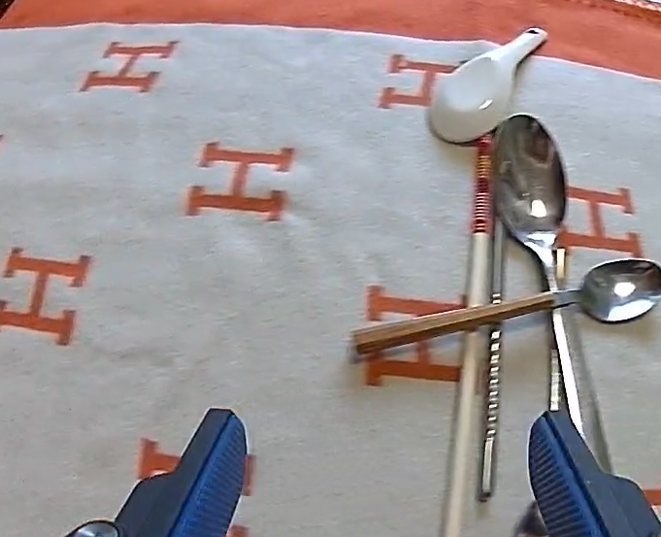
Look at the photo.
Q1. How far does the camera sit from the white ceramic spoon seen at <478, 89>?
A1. 29.3 centimeters

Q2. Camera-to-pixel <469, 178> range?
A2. 28.4 centimeters

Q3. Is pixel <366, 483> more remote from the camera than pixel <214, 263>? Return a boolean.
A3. false

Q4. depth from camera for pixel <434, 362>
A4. 23.8 centimeters

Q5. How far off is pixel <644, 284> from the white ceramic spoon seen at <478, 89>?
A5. 12.9 centimeters

